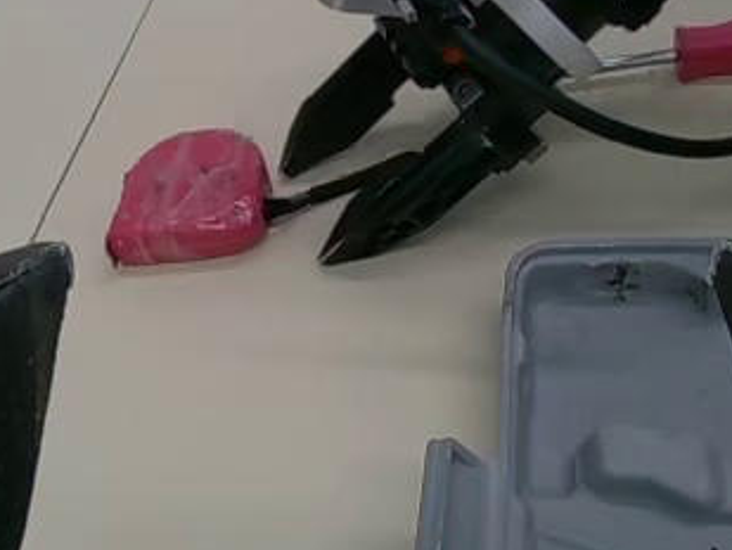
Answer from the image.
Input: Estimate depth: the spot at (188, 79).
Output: 426 millimeters
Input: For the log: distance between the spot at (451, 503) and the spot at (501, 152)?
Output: 117 millimeters
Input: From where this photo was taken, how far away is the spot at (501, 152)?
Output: 300 millimeters
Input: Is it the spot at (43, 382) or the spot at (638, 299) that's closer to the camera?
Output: The spot at (43, 382)
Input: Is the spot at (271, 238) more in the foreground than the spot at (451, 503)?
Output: Nope
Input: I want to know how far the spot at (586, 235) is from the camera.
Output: 317 millimeters
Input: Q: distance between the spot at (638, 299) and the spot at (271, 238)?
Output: 133 millimeters
